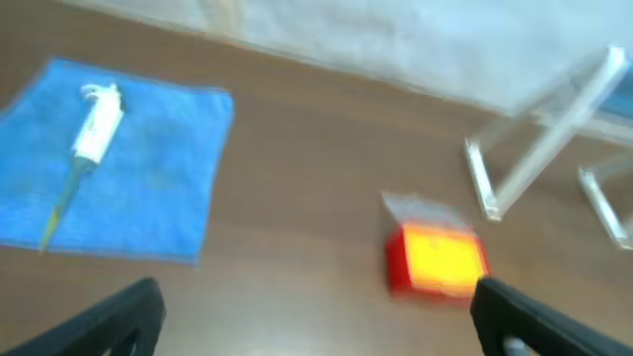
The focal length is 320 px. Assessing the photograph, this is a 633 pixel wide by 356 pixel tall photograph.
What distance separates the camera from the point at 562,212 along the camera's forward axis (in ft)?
2.07

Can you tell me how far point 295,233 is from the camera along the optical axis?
45.3cm

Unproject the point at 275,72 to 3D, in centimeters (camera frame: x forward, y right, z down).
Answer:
(65.1, -6.9, -21.6)

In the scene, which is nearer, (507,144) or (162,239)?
(162,239)

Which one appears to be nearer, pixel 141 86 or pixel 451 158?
pixel 141 86

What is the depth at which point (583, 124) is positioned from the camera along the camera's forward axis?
81.1 centimetres

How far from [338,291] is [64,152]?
0.41m

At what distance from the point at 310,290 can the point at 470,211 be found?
0.34m

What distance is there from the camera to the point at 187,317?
1.172ft

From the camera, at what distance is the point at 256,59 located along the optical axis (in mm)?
659

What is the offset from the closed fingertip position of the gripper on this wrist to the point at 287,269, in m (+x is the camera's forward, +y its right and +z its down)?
(0.324, -0.029, 0.083)

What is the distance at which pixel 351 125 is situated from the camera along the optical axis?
62.0cm

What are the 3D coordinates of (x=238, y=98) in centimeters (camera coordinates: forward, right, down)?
(58.1, -12.8, -14.6)

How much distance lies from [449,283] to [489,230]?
20.3cm

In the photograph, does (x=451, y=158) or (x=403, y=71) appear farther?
(x=403, y=71)

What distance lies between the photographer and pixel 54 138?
0.44 metres

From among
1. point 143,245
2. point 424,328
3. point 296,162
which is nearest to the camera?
point 143,245

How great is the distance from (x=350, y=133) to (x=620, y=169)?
21.06 inches

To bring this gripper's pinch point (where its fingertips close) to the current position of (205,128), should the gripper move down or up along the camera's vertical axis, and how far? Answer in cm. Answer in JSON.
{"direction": "up", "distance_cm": 11.8}

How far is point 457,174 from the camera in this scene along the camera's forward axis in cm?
61.5

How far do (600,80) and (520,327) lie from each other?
495 millimetres

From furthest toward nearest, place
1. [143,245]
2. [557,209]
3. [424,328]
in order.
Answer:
[557,209] → [424,328] → [143,245]

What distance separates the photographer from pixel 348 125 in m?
0.62

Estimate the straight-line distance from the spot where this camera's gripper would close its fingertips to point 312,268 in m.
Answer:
0.34

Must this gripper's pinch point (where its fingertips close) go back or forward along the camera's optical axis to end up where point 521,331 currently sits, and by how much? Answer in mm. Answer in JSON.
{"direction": "back", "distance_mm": 26}

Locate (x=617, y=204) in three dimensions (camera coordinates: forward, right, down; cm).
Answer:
(69.4, 67.2, 5.5)

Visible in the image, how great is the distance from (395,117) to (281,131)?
10.08 inches
